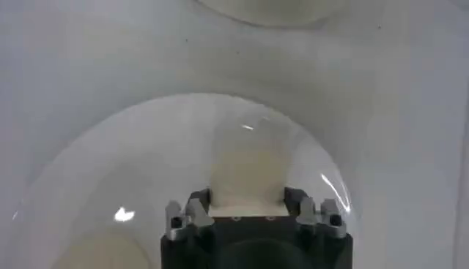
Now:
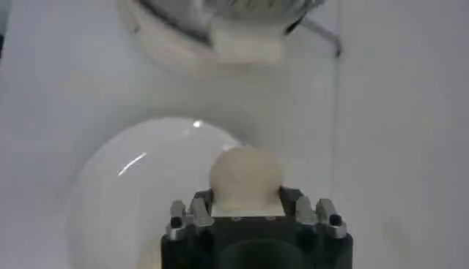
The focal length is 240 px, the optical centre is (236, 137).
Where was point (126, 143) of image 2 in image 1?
[119, 136]
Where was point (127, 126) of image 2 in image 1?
[125, 105]
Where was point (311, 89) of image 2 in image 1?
[433, 58]
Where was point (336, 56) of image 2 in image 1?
out of view
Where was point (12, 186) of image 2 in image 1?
out of view
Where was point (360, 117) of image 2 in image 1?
out of view
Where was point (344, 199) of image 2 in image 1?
out of view
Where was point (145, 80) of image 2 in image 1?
[159, 26]
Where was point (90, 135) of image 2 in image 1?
[59, 118]
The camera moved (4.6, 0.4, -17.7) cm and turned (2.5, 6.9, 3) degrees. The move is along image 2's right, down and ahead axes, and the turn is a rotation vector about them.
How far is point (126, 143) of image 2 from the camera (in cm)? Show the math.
Same point in image 1: (119, 136)
Lens distortion: small
With the camera's turn undone = (119, 136) rotated by (-2.5, -6.9, -3) degrees = (81, 154)
Disparity in x = 81 - 126 = -45 px
Pixels from centre = 81 - 236 = -155 px
Depth = (focal length × move right - pixels from centre × move ahead) / disparity = (240 × 4.6 - (-155) × (-17.7)) / (-45) = (1104 - 2743.5) / (-45) = -1639.5 / (-45) = 36.4 cm
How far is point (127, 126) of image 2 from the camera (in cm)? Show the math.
Same point in image 1: (125, 105)
Lens distortion: small
With the camera's turn undone = (125, 105) rotated by (-2.5, -6.9, -3) degrees = (87, 121)
Disparity in x = 87 - 127 = -40 px
Pixels from centre = 87 - 236 = -149 px
Depth = (focal length × move right - pixels from centre × move ahead) / disparity = (240 × 4.6 - (-149) × (-17.7)) / (-40) = (1104 - 2637.3) / (-40) = -1533.3 / (-40) = 38.3 cm
